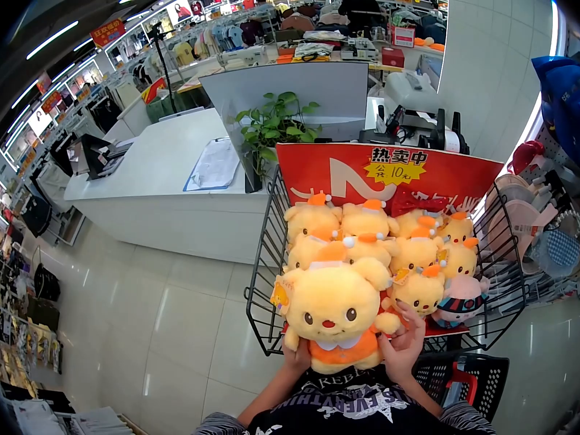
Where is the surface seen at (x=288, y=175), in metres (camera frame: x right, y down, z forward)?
(-0.003, -0.110, 0.581)

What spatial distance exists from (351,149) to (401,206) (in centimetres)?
20.5

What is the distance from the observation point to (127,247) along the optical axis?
5.714 feet

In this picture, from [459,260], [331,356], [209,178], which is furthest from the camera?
[209,178]

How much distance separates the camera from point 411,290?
46.0 centimetres

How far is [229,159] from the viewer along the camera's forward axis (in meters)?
0.843

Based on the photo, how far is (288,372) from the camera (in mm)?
329

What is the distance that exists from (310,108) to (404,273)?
1.778ft

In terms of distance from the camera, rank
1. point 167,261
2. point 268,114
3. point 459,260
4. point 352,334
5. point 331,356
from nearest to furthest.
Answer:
point 352,334, point 331,356, point 459,260, point 268,114, point 167,261

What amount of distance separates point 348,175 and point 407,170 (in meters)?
0.145

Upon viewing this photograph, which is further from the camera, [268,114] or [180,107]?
[180,107]

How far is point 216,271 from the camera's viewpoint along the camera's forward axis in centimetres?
145.8

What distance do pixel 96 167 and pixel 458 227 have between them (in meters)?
1.952

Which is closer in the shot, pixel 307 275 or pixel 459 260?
pixel 307 275

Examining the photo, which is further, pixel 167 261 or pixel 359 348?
pixel 167 261

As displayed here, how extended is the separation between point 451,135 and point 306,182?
17.59 inches

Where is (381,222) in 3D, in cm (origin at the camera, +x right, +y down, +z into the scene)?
(23.8, 1.2, 54.9)

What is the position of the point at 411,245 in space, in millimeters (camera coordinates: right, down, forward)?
(318, 70, 519)

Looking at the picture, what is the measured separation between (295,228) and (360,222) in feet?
0.579

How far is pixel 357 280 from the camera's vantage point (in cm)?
26.8

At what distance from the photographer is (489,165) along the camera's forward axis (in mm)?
406

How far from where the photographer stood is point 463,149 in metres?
0.469

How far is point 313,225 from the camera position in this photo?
572 millimetres
